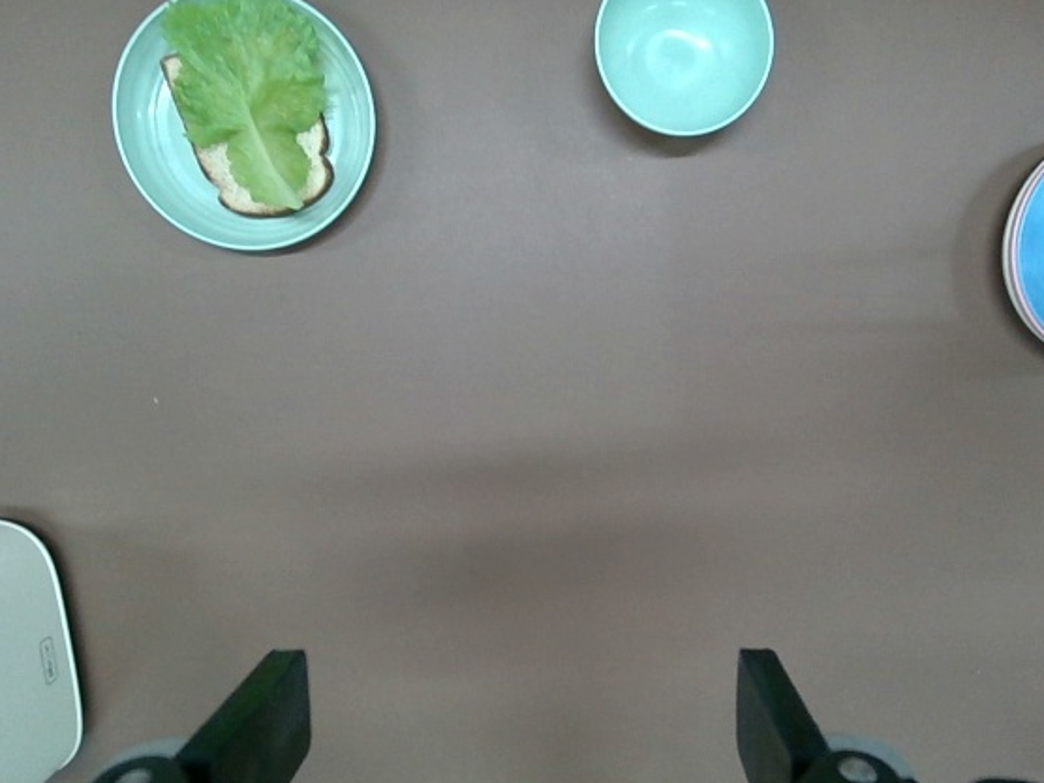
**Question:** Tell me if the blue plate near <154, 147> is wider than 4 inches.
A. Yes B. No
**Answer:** A

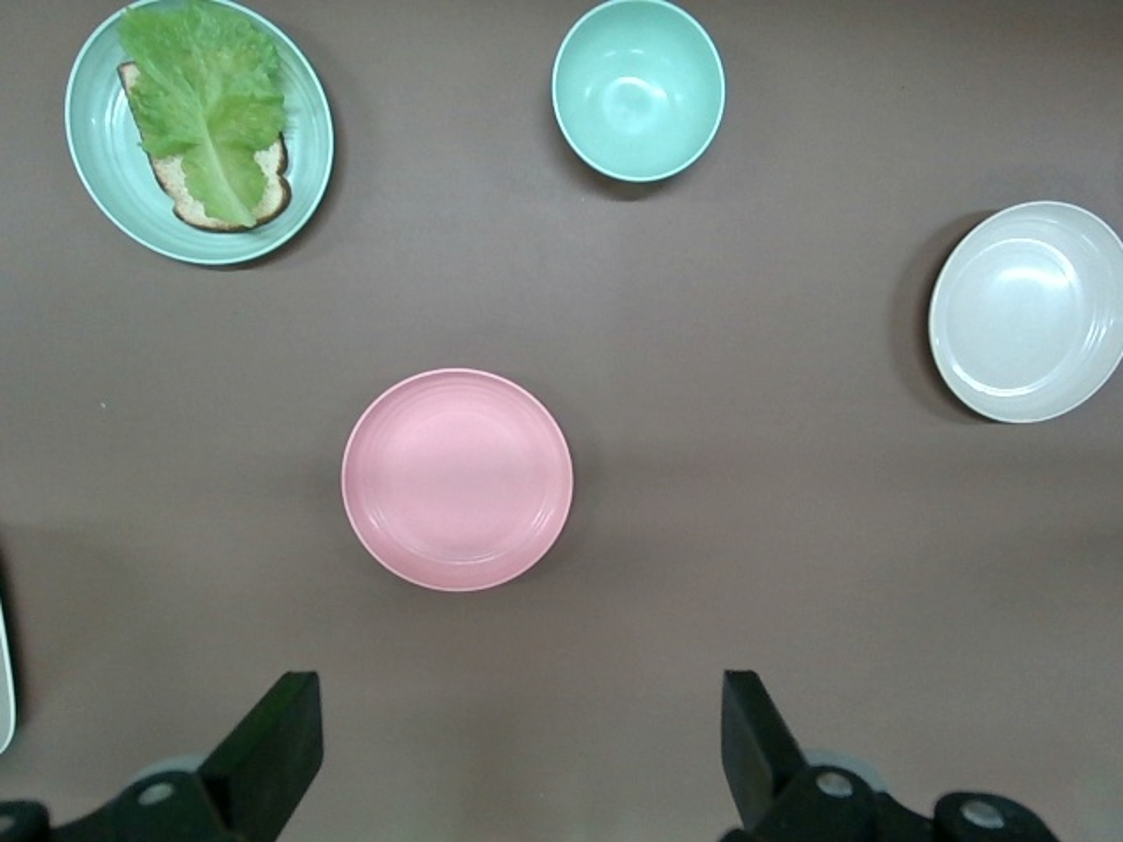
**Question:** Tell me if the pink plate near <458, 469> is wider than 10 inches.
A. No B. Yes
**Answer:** A

